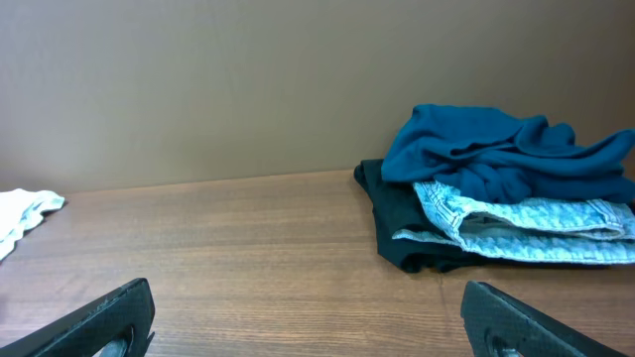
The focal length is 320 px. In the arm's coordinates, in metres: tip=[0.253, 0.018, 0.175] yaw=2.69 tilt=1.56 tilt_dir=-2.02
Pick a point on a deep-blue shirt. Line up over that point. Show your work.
Deep-blue shirt: pixel (496, 154)
Going straight down, the gripper lands: below the picture
Error right in the picture: about 0.200 m
Error up in the picture: about 0.284 m
Picture right, in the arm's axes = (cos(yaw), sin(yaw)) = (cos(2.69), sin(2.69)) = (-0.900, 0.436)
Picture up, in the arm's axes = (-sin(yaw), cos(yaw)) = (-0.436, -0.900)
Move = error right * picture right + error up * picture up = 0.200 * (-0.900, 0.436) + 0.284 * (-0.436, -0.900) = (-0.304, -0.168) m
Goal = tip + move = (0.253, 0.018) + (-0.304, -0.168) = (-0.051, -0.150) m
Distance to move = sqrt((-0.304)^2 + (-0.168)^2) = 0.347 m
Lined up before the move (within 0.02 m)? 0.347 >= 0.02, so no
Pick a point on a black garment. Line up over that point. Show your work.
Black garment: pixel (398, 228)
Going straight down, the gripper lands: below the picture
Error right in the picture: about 0.075 m
Error up in the picture: about 0.246 m
Picture right, in the arm's axes = (cos(yaw), sin(yaw)) = (cos(2.69), sin(2.69)) = (-0.900, 0.436)
Picture up, in the arm's axes = (-sin(yaw), cos(yaw)) = (-0.436, -0.900)
Move = error right * picture right + error up * picture up = 0.075 * (-0.900, 0.436) + 0.246 * (-0.436, -0.900) = (-0.175, -0.189) m
Goal = tip + move = (0.253, 0.018) + (-0.175, -0.189) = (0.078, -0.171) m
Distance to move = sqrt((-0.175)^2 + (-0.189)^2) = 0.258 m
Lined up before the move (within 0.02 m)? 0.258 >= 0.02, so no
